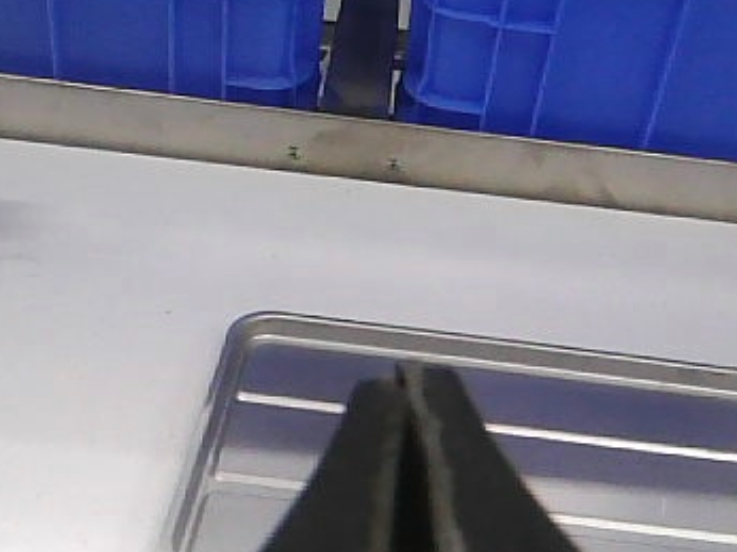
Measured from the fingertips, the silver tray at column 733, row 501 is 311 millimeters away.
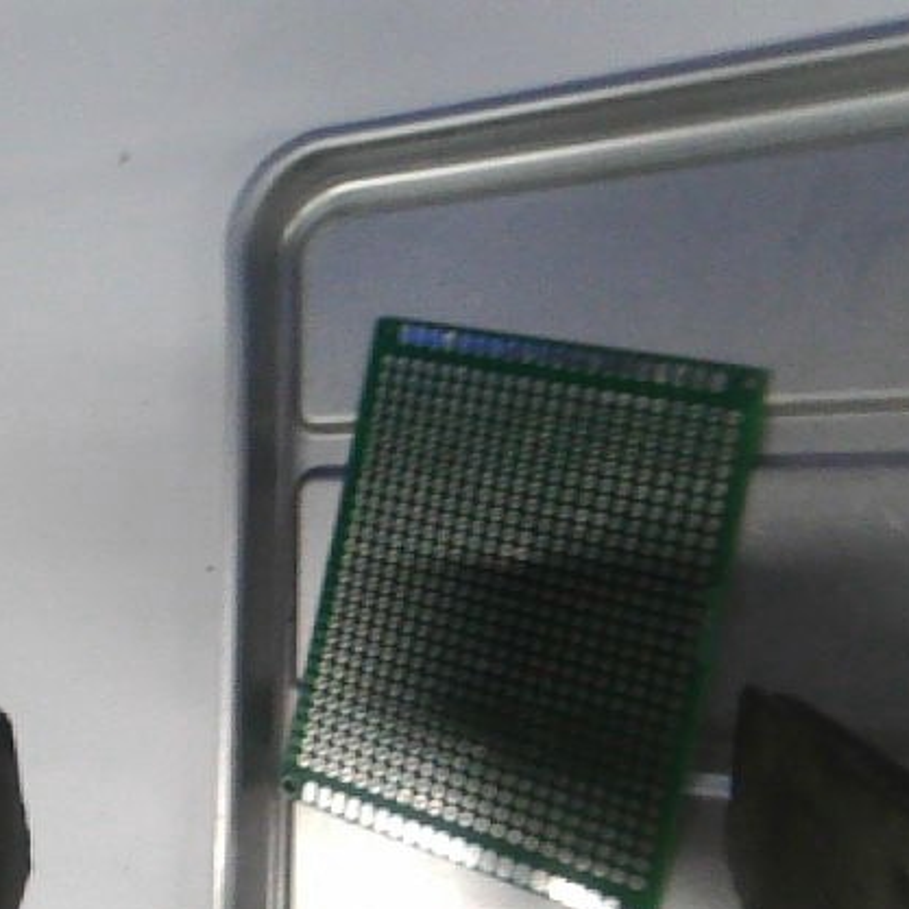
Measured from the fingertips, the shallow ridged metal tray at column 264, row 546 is 69 millimeters away.
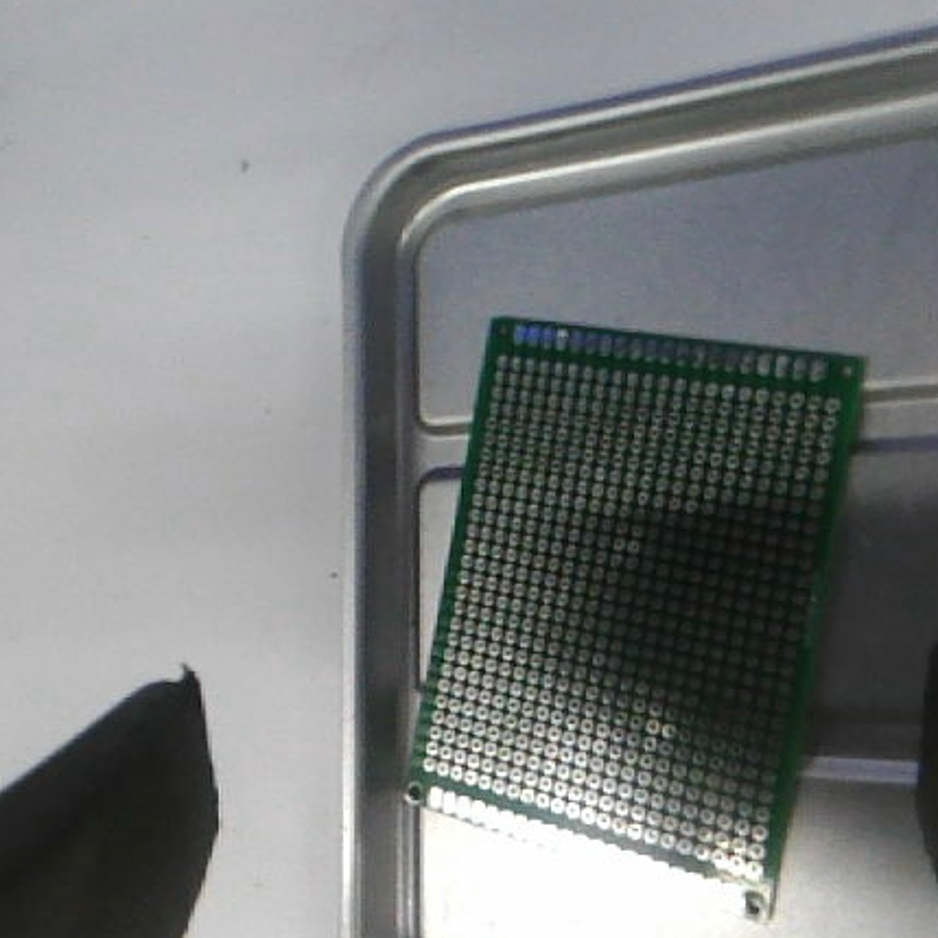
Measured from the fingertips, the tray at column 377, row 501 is 77 millimeters away.
